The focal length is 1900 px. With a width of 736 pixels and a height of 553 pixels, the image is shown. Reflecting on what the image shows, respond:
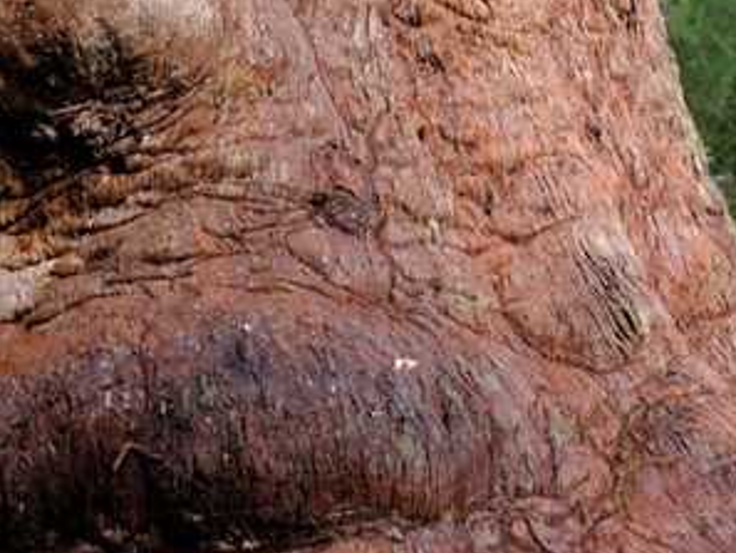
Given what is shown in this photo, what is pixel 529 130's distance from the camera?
261 centimetres

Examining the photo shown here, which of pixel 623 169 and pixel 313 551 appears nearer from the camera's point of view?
pixel 313 551

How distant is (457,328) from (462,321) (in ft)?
0.07

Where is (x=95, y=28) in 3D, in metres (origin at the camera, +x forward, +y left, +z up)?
(2.26, 0.33, 0.30)

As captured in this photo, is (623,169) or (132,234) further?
(623,169)

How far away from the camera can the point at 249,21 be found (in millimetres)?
2460

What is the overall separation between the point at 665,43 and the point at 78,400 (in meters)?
1.34

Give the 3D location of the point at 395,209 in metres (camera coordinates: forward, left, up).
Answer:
(2.45, -0.04, 0.09)

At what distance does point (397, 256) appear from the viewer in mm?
2424

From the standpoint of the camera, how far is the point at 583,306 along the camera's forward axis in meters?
2.50

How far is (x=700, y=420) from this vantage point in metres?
2.50

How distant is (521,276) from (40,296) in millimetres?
626

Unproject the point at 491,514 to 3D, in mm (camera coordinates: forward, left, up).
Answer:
(2275, -148, -284)

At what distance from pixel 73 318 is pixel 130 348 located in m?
0.11

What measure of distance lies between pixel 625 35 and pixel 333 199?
2.40 ft

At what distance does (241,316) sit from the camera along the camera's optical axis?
2242 mm

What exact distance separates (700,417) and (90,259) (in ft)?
2.70

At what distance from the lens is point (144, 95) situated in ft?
7.64

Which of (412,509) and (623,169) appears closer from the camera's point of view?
(412,509)

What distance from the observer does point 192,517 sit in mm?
2184

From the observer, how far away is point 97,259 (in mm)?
2347
